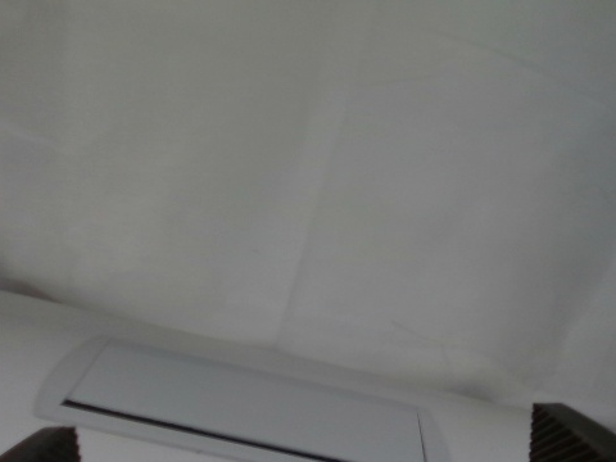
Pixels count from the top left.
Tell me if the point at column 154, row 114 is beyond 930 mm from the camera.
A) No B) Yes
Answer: A) No
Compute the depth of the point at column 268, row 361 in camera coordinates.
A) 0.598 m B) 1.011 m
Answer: A) 0.598 m
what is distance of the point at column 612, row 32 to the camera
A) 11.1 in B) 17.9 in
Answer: B) 17.9 in
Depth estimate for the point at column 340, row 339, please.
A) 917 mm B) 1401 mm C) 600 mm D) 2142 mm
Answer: C) 600 mm
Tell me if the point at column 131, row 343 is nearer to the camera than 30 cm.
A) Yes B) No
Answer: B) No
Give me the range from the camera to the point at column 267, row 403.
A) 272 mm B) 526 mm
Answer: B) 526 mm
